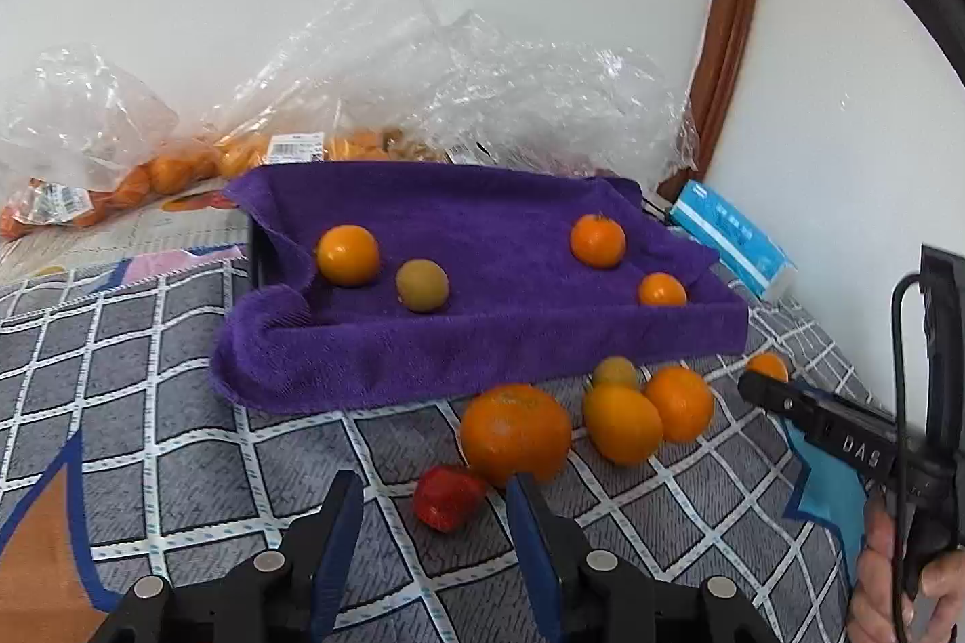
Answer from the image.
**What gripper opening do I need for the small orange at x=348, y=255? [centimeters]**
3.3 centimeters

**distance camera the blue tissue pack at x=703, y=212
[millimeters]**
377 millimeters

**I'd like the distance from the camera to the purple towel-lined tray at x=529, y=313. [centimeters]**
17.4 centimeters

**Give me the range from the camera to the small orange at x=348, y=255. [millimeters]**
204 millimeters

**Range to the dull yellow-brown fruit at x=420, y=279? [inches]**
8.0 inches

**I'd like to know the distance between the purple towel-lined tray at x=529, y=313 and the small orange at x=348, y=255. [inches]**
3.8 inches

